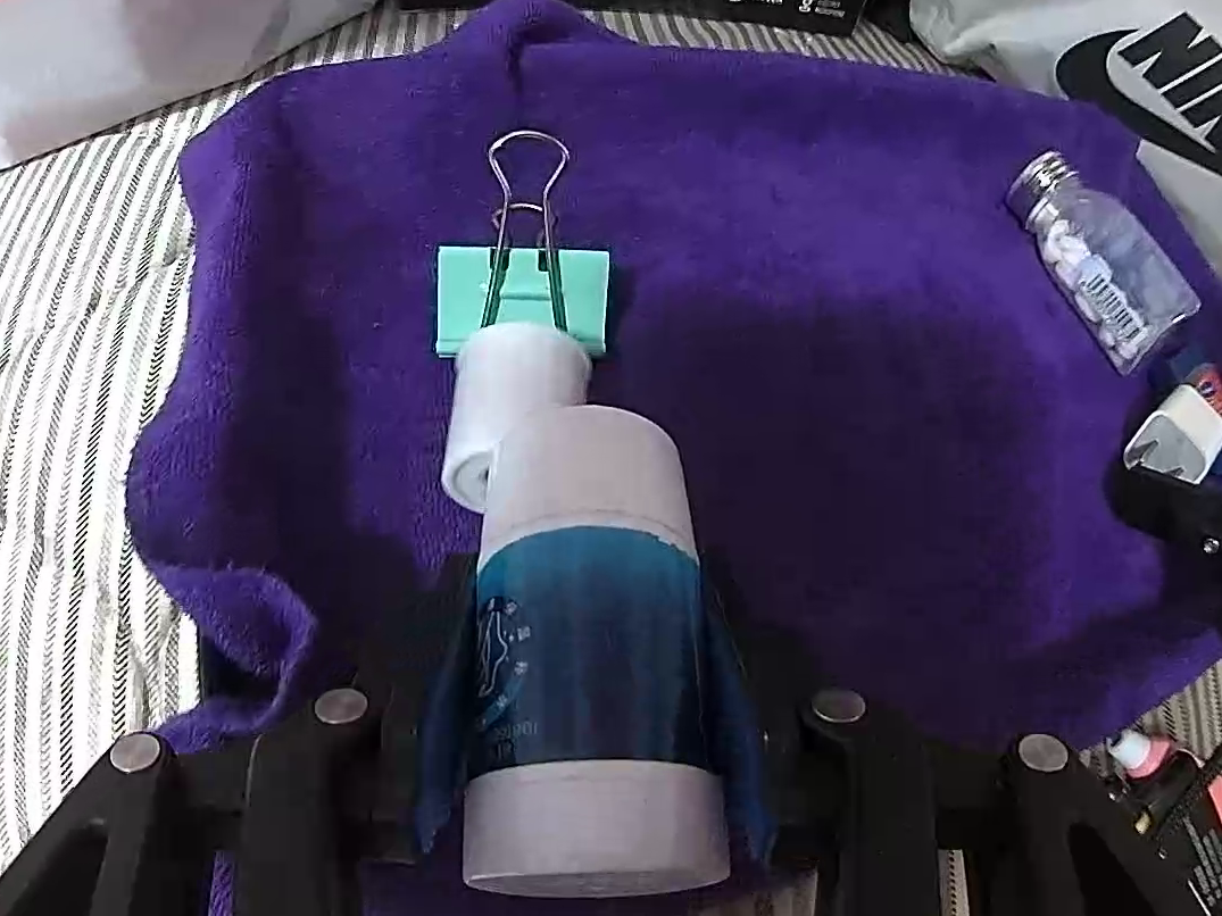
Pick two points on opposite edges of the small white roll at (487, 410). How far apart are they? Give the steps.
Actual size ~ 3.4 cm
Endpoints: (444, 457), (561, 331)
Size in pixels = sqrt((561 - 444)**2 + (457 - 331)**2) = 172 px
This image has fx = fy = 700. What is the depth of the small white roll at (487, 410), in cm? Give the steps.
Distance = focal length * actual size / size in pixels = 700 * 3.4 / 172 = 13.8 cm
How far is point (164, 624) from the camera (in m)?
0.133
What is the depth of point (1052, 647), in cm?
14.4
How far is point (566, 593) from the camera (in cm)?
8.8
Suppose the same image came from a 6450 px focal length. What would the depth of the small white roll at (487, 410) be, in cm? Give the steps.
Distance = focal length * actual size / size in pixels = 6450 * 3.4 / 172 = 127.5 cm
